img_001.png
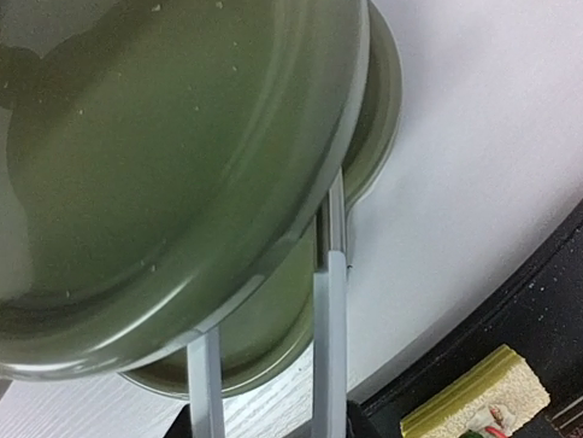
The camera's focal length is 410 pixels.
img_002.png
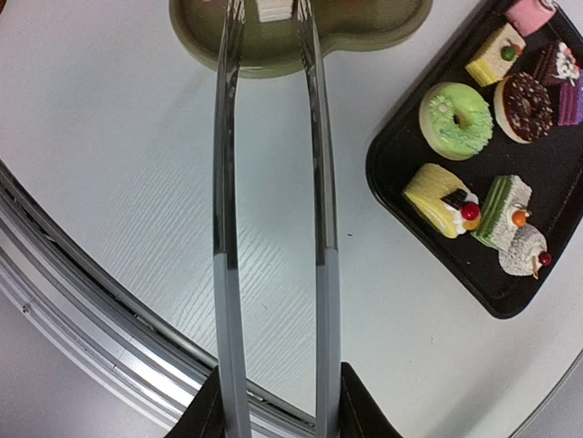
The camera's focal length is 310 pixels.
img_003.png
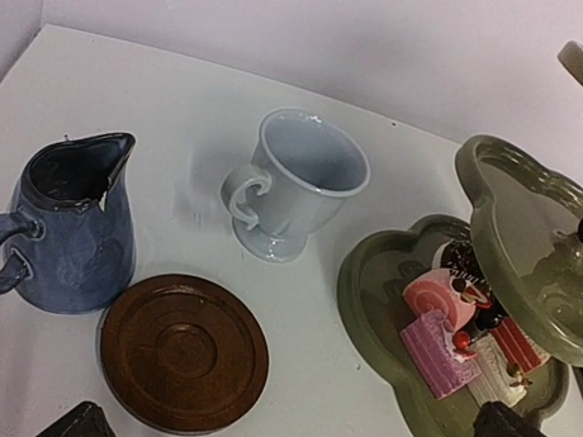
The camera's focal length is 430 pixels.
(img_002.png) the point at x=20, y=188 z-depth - 258 mm
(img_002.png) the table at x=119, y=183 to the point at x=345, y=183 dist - 203 mm
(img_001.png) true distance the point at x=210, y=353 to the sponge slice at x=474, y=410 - 131 mm
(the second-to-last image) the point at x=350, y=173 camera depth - 259 mm
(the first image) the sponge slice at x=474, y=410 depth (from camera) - 151 mm
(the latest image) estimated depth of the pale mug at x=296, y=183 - 272 mm
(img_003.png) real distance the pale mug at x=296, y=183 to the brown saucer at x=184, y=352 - 131 mm
